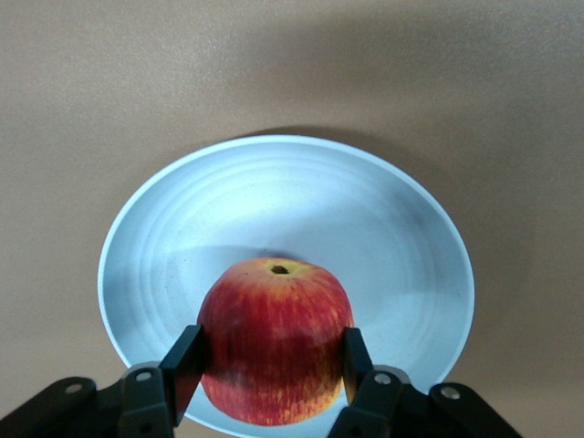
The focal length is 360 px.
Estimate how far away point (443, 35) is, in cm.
15.6
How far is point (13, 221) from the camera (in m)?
0.202
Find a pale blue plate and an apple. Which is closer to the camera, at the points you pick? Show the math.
Pale blue plate: pixel (323, 203), depth ≈ 18.0 cm
Apple: pixel (275, 315), depth ≈ 13.3 cm
Comparison: 13.3 < 18.0
Answer: apple
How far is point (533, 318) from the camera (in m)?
0.215
